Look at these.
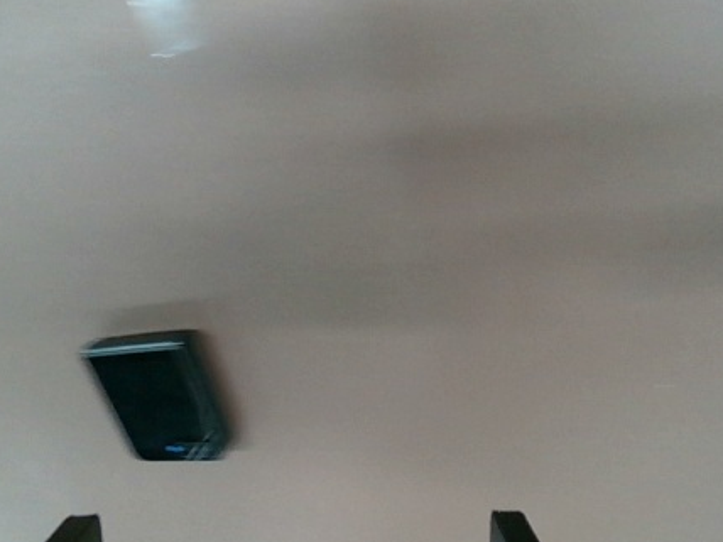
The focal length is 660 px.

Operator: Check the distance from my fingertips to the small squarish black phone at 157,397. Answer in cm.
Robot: 24.5 cm
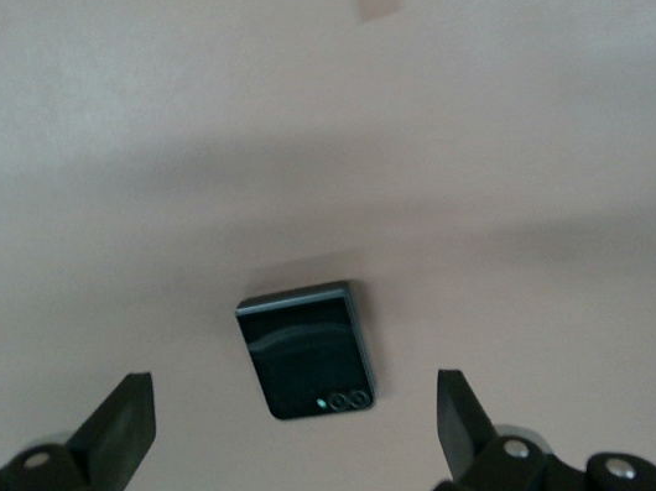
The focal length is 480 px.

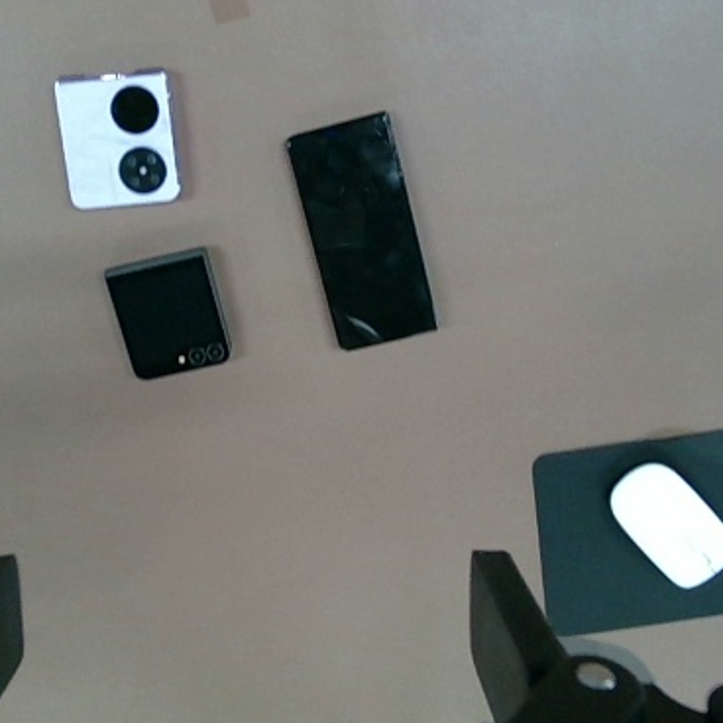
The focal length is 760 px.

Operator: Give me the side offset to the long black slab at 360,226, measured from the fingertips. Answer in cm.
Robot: right 5.4 cm
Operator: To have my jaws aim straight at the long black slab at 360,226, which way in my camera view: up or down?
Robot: up
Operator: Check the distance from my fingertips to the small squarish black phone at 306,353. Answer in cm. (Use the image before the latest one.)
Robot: 13.6 cm
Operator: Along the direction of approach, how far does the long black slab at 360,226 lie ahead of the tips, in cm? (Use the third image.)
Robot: 37.0 cm
